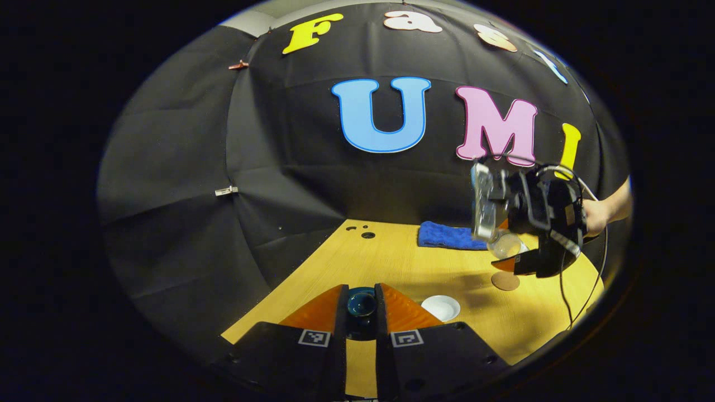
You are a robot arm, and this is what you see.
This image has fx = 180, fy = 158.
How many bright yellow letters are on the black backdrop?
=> There are two bright yellow letters.
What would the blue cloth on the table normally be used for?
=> Wiping or drying things
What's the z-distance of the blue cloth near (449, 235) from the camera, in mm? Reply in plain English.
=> Close to 612 mm.
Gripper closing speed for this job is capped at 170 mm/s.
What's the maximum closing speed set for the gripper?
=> 170 mm/s
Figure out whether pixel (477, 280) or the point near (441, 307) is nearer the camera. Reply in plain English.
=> Closer: the point near (441, 307)
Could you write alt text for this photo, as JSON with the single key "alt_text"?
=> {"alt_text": "Fisheye view of a wooden table with a folded blue cloth and a small white dish, with a hand-held gripper on the right and colourful letters on a black backdrop."}
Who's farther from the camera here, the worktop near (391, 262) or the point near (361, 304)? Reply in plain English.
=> The worktop.
